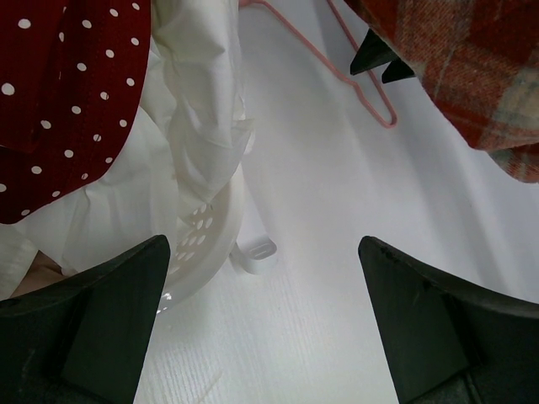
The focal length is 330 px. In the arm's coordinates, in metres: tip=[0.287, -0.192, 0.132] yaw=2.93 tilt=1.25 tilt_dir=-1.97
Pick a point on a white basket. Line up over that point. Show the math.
White basket: at (203, 252)
Going straight down, the gripper lands at: (191, 276)
Error right in the image ≈ -0.018 m, after correcting for the viewing angle (in raw pixels, the point is right of the landing spot)
Error up in the image ≈ 0.002 m
Image right, in the arm's axes = (cos(yaw), sin(yaw)) = (cos(2.93), sin(2.93)) = (-0.978, 0.210)
Image up, in the arm's axes = (-sin(yaw), cos(yaw)) = (-0.210, -0.978)
Move = error right · image right + error up · image up = -0.018 · (-0.978, 0.210) + 0.002 · (-0.210, -0.978) = (0.017, -0.006) m
New position = tip + move = (0.287, -0.192) + (0.017, -0.006) = (0.304, -0.198) m
Distance to move = √(0.017² + (-0.006)²) = 0.018 m
Lined up before moving (within 0.02 m)? 0.018 < 0.02, so yes
